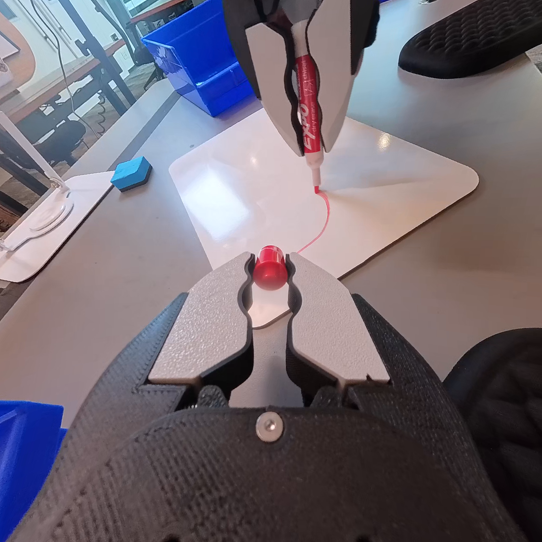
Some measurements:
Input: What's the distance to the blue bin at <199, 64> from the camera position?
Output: 55.3 cm
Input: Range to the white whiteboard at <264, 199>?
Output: 24.8 cm
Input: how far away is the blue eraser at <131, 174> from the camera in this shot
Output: 33.9 cm
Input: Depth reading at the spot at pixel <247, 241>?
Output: 22.3 cm
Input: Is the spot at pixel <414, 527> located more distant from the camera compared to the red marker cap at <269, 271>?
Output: no
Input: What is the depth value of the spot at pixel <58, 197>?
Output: 40.2 cm
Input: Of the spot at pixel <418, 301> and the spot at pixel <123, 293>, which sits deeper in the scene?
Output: the spot at pixel <123, 293>
